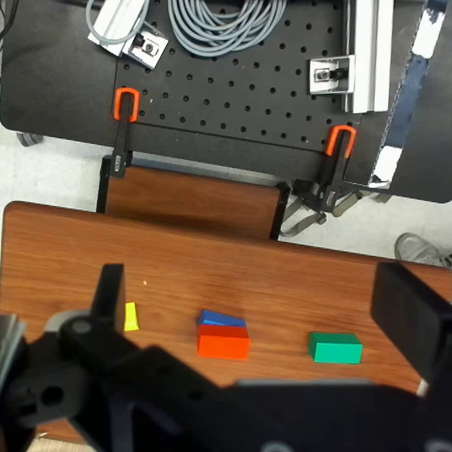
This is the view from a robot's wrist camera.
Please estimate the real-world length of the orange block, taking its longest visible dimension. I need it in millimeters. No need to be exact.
65
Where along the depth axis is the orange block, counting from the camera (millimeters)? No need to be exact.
585
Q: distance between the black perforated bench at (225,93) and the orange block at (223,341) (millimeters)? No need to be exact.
308
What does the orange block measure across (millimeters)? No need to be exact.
40
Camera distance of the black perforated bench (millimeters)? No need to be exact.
556
